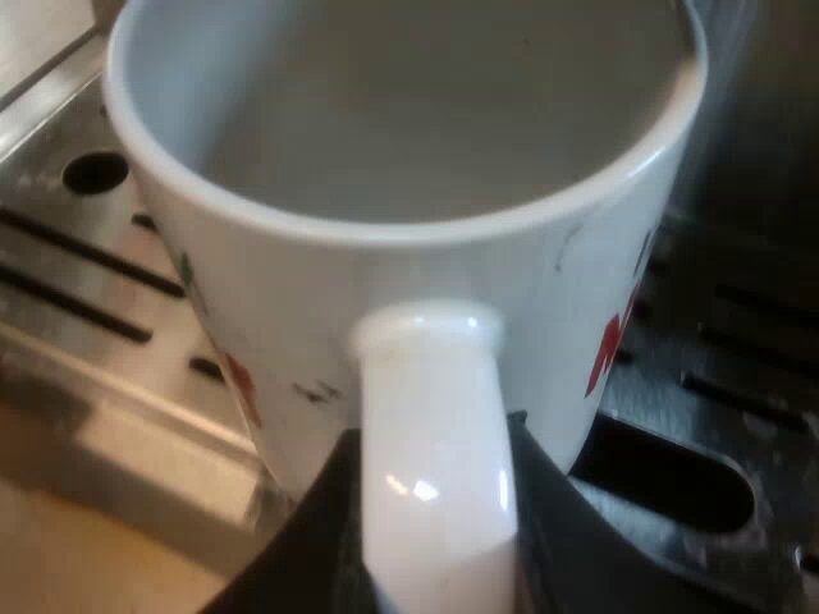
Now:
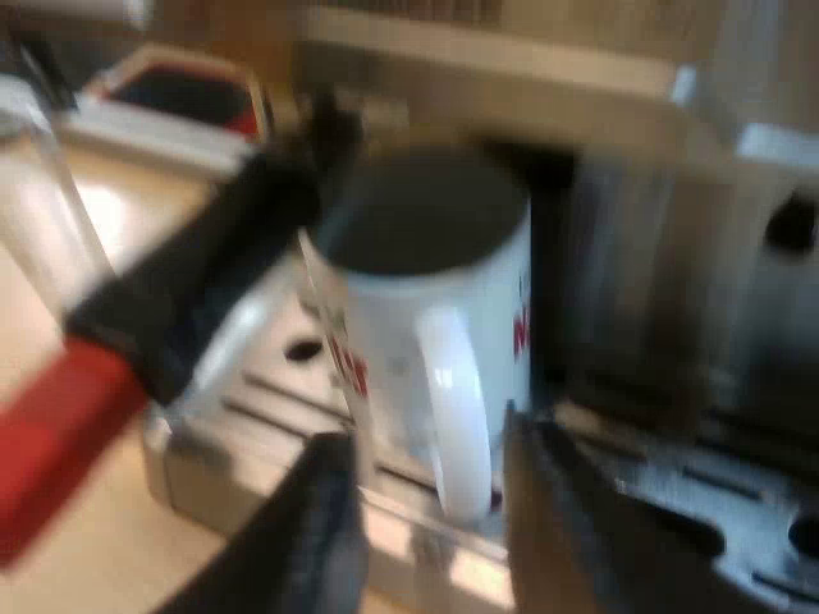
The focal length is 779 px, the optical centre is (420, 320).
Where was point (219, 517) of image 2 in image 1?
out of view
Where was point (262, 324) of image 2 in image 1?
[41, 141]
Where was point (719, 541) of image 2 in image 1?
[738, 504]
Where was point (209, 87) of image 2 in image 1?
out of view
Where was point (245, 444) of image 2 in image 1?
out of view
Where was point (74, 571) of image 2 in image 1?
out of view
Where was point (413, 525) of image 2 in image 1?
[254, 467]
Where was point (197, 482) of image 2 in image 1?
out of view
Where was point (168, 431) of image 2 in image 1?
out of view
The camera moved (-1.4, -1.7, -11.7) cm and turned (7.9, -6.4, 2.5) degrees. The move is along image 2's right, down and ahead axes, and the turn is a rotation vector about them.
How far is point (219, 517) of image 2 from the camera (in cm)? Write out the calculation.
In image 1: out of view, so can't triangulate
Estimated depth ~ 34.1 cm
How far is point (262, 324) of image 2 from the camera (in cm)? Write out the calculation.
In image 1: (41, 141)
Lens distortion: small
With the camera's turn undone = (41, 141) rotated by (-7.9, 6.4, -2.5) degrees = (145, 271)
Disparity in x = 145 - 262 = -117 px
Pixels from centre = 145 - 420 = -275 px
Depth = (focal length * move right - pixels from centre * move ahead) / disparity = (779 * (-1.4) - (-275) * (-11.7)) / (-117) = (-1090.6 - 3217.5) / (-117) = -4308.1 / (-117) = 36.8 cm
